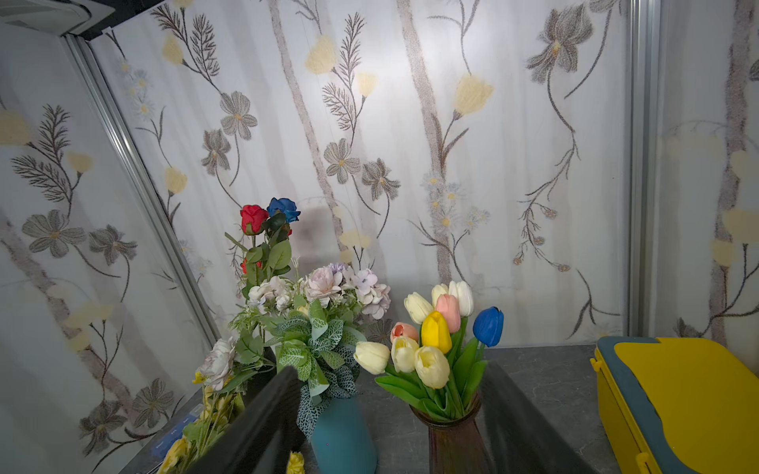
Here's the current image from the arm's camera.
Q: What distance lies between the blue tulip at (488, 323) and the tips of the gripper? (in cm)
A: 26.4
Q: Quick check: the bloom at (431, 362) or the pink tulip at (446, 307), which is closer to the claw?
A: bloom
